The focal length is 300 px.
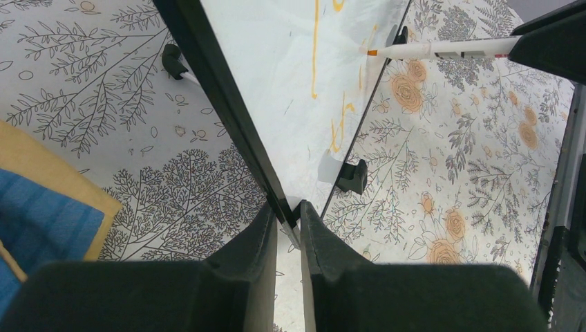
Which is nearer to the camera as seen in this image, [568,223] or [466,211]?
[466,211]

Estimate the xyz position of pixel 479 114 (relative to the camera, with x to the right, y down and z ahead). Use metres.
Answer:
(0.228, -0.067, 0.362)

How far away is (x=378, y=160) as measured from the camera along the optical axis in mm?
266

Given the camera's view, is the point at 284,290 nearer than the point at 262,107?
No

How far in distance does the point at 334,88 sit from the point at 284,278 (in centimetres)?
12.9

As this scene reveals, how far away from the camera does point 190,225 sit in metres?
0.18

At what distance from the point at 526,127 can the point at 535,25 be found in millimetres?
321

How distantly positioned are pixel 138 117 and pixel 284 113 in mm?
135

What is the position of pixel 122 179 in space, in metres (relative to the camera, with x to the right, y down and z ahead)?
(-0.101, 0.006, 0.173)

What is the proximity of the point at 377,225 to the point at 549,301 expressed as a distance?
23.1 centimetres

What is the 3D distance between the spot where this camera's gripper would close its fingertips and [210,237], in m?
0.07

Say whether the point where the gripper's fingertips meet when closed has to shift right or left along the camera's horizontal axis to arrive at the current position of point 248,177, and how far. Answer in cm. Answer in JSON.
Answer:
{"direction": "left", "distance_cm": 3.0}

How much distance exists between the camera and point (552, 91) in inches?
18.79

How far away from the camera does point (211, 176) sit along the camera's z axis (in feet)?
0.65

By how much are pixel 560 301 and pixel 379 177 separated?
257mm

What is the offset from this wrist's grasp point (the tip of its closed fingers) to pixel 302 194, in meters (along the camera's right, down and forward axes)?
(0.006, -0.007, -0.010)

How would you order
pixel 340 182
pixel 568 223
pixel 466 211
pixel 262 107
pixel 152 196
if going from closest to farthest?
1. pixel 262 107
2. pixel 152 196
3. pixel 340 182
4. pixel 466 211
5. pixel 568 223

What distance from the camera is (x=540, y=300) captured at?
1.010ft

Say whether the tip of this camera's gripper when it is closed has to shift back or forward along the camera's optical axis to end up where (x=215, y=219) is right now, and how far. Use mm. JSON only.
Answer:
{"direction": "forward", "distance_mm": 41}

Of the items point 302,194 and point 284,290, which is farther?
point 284,290

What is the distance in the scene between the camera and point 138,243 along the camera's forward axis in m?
0.17

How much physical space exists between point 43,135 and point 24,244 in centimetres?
6.0

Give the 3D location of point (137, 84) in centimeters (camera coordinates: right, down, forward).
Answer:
(-10.3, -5.5, 19.3)

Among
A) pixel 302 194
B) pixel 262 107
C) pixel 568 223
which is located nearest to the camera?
pixel 262 107

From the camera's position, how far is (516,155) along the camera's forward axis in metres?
0.37

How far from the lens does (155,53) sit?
0.20 m

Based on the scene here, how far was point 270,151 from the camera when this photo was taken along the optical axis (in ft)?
0.30
